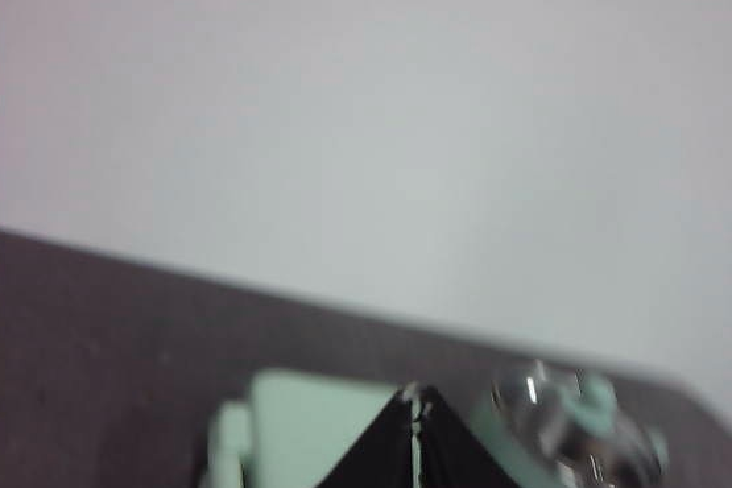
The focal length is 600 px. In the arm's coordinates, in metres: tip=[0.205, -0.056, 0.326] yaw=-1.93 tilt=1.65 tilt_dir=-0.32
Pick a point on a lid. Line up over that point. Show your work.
Lid: at (578, 437)
Spot straight below the gripper: below the image
Error right in the image ≈ 0.201 m
Error up in the image ≈ 0.334 m
Image right, in the arm's axes = (cos(yaw), sin(yaw)) = (cos(-1.93), sin(-1.93)) = (-0.352, -0.936)
Image up, in the arm's axes = (-sin(yaw), cos(yaw)) = (0.936, -0.352)
Move = error right × image right + error up × image up = 0.201 × (-0.352, -0.936) + 0.334 × (0.936, -0.352) = (0.242, -0.306) m
Target = tip + move = (0.205, -0.056) + (0.242, -0.306) = (0.447, -0.362) m
Distance to move = √(0.242² + (-0.306)²) = 0.390 m
Already lined up (within 0.02 m)? 0.390 ≥ 0.02, so no
